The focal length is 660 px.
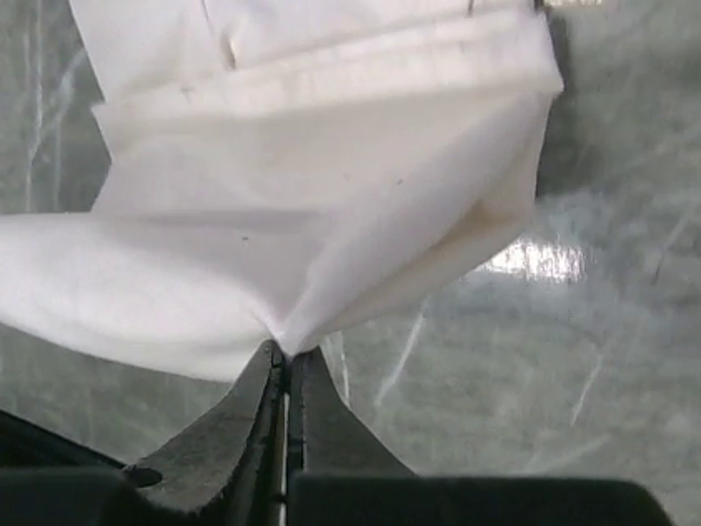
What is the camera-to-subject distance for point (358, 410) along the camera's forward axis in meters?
0.334

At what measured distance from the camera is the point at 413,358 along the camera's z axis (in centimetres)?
30.9

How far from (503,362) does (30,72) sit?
333 mm

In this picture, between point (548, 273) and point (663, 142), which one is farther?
point (548, 273)

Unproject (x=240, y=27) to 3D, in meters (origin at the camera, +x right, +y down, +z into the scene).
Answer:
(-0.050, -0.106, 0.295)

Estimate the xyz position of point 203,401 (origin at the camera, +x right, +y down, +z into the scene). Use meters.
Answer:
(-0.090, 0.085, 0.396)

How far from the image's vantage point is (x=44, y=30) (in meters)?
0.385

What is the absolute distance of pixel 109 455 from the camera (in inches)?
18.44

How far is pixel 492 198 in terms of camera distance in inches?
9.25

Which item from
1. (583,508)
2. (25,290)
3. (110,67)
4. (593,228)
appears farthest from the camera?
(110,67)

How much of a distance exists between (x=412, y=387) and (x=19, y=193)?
0.308 metres

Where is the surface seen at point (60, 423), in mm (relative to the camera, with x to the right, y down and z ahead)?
(-225, 125, 493)

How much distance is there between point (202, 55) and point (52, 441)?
1.156 ft

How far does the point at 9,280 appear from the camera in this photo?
23.7 centimetres

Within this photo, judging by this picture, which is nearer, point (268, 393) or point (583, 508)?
point (583, 508)

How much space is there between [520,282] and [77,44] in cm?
28.3

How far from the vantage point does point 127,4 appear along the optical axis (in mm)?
323

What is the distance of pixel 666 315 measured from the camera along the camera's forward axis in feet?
0.810

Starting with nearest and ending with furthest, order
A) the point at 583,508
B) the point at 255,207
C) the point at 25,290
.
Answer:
the point at 583,508 < the point at 25,290 < the point at 255,207

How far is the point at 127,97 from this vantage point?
344mm

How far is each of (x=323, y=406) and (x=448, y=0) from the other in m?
0.196

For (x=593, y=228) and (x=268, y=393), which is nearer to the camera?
(x=268, y=393)
